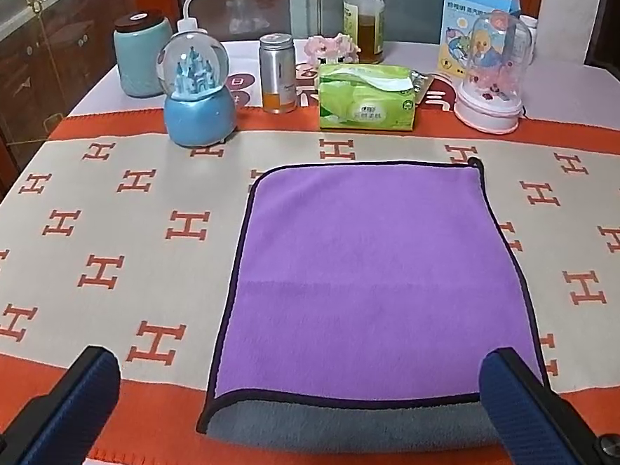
Q: If a detector's box slid from the snow globe near (x=193, y=59) onto the green tissue pack near (x=369, y=97) by mistake, did it slide right or left?
a) right b) left
A: a
Q: Which direction, right or left as seen in the image, should the snow globe near (x=193, y=59) be nudged to get it closer to the green tissue pack near (x=369, y=97)?
a) right b) left
A: a
